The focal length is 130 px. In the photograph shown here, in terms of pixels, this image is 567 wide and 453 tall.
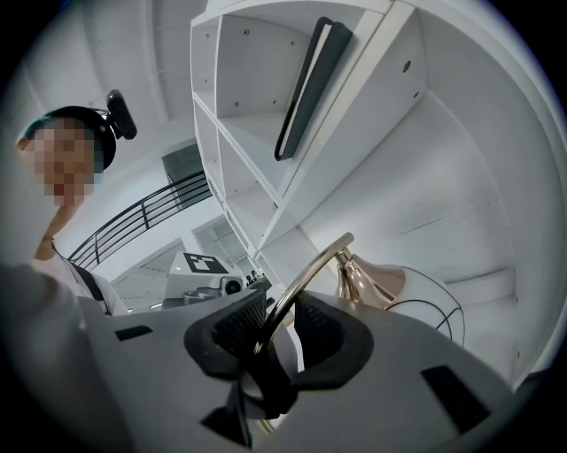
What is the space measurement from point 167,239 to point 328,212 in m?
2.63

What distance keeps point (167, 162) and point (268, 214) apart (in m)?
4.35

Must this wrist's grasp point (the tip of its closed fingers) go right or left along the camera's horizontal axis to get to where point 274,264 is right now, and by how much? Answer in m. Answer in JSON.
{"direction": "left", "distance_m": 0.033}

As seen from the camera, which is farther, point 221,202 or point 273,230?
point 221,202

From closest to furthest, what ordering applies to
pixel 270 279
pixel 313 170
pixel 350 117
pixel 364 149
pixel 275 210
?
pixel 350 117 < pixel 313 170 < pixel 364 149 < pixel 275 210 < pixel 270 279

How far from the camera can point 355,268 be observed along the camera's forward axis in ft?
0.34

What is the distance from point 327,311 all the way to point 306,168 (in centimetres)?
15.1

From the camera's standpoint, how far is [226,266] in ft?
0.58

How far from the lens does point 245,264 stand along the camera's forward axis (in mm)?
4207

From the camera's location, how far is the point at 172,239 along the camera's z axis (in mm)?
1952

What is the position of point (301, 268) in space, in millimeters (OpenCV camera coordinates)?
(94, 215, 643)

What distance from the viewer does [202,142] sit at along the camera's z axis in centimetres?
59.5

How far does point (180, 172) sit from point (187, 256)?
4.23 m

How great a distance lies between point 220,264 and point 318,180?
0.21 metres

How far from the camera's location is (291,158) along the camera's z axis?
167mm

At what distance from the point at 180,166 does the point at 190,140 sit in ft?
3.11

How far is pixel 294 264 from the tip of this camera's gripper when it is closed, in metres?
0.56

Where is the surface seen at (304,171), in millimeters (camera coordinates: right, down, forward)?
(27, -69, 162)

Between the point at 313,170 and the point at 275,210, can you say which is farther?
the point at 275,210

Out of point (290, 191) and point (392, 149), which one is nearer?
point (290, 191)

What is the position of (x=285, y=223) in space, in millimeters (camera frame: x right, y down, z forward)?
(9, -6, 407)

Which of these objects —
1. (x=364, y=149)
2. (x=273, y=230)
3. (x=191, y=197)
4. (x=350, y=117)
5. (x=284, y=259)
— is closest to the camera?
(x=350, y=117)

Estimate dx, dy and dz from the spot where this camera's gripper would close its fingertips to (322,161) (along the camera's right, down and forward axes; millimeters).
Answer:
(57, -134, 50)

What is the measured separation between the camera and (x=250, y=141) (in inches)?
10.99

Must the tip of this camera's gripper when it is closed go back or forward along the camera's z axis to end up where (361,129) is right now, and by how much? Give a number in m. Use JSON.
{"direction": "forward", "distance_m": 0.029}

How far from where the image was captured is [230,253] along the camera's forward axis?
3.75m

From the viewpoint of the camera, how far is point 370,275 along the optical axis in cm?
9.9
